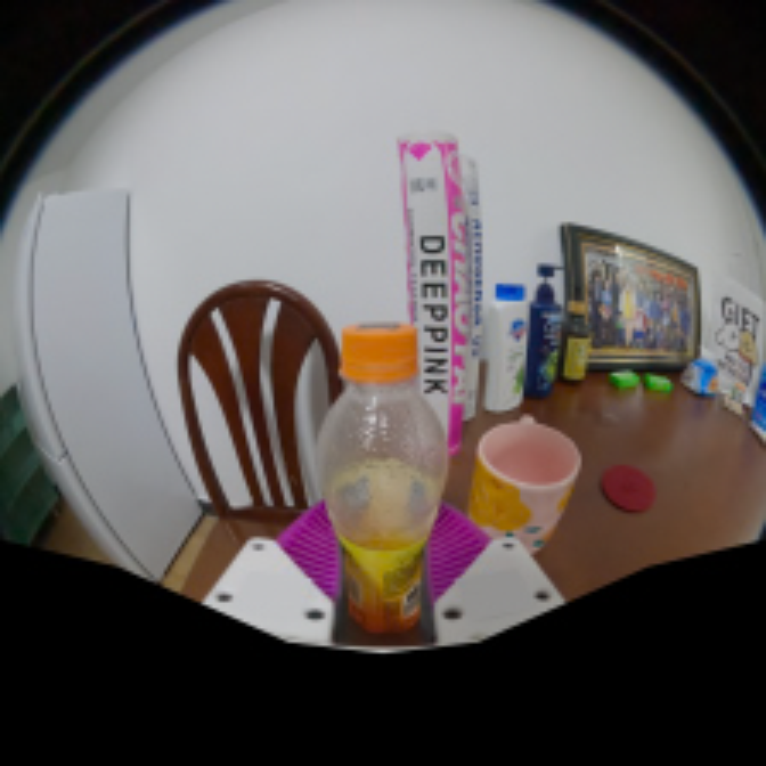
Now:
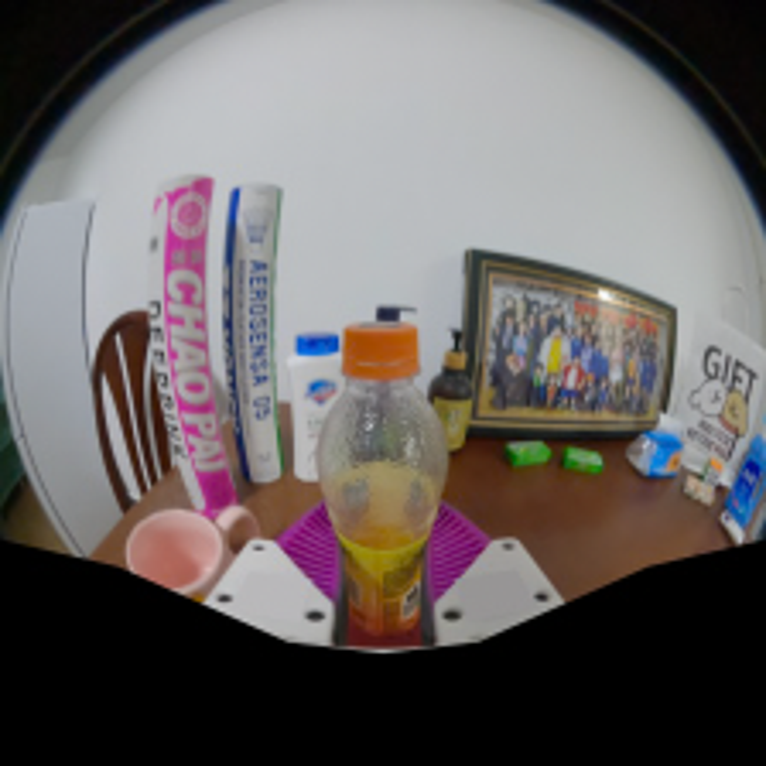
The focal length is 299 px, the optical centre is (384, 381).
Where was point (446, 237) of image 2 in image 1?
[543, 214]
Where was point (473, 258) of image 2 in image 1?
[569, 230]
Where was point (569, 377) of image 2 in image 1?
[638, 322]
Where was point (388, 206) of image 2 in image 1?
[497, 187]
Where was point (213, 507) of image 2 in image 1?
[452, 443]
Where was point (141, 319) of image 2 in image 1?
[256, 289]
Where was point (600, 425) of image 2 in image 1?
[660, 359]
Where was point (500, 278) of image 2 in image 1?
[587, 246]
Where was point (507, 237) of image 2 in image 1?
[583, 215]
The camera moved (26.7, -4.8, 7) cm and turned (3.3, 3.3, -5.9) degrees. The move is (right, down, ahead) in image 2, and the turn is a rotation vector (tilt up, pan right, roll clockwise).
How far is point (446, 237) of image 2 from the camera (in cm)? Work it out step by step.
Same point in image 1: (543, 214)
Lens distortion: too large to triangulate
Depth ~ 53.4 cm
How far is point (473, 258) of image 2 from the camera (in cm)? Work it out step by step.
Same point in image 1: (569, 230)
Lens distortion: too large to triangulate
Depth ~ 49.2 cm
